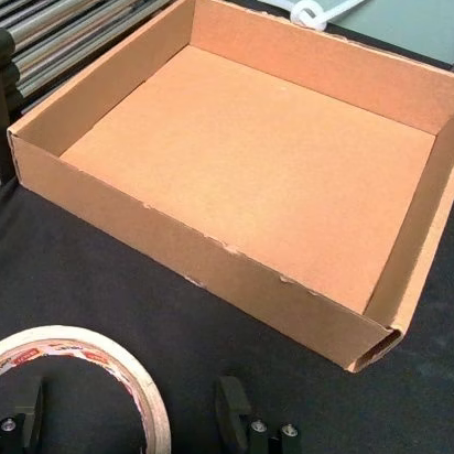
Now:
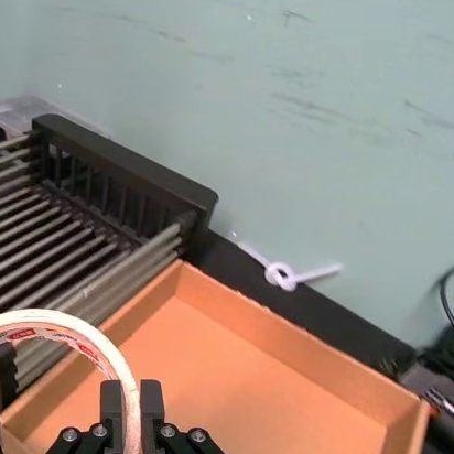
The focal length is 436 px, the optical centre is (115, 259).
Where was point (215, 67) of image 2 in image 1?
out of view
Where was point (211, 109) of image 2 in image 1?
out of view
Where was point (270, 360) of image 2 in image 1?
[302, 91]
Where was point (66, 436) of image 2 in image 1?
on the gripper
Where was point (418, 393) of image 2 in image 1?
out of view
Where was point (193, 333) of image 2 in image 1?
[213, 74]
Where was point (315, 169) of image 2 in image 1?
out of view
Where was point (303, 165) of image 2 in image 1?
out of view
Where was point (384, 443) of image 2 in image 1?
[432, 147]
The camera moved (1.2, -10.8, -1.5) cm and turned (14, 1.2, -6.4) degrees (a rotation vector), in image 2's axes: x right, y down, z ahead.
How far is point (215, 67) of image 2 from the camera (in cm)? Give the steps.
Same point in image 1: out of view, so can't triangulate
Depth by eye ≈ 39.3 cm
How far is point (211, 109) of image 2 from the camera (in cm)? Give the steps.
Same point in image 1: out of view, so can't triangulate
Depth by eye ≈ 41.4 cm
